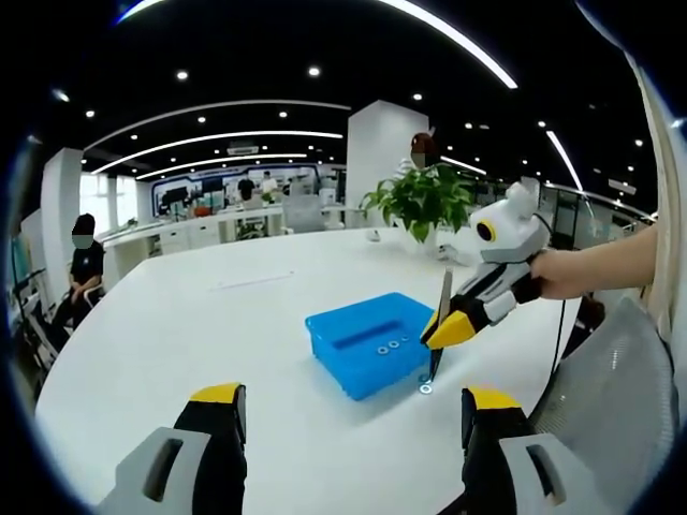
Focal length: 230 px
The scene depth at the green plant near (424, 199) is sixty-four centimetres.
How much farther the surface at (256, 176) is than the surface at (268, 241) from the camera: three hundred forty-six centimetres.
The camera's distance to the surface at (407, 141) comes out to two hundred seventy-four centimetres.
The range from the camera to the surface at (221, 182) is four hundred three centimetres.
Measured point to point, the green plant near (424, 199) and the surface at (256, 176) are five hundred centimetres apart.
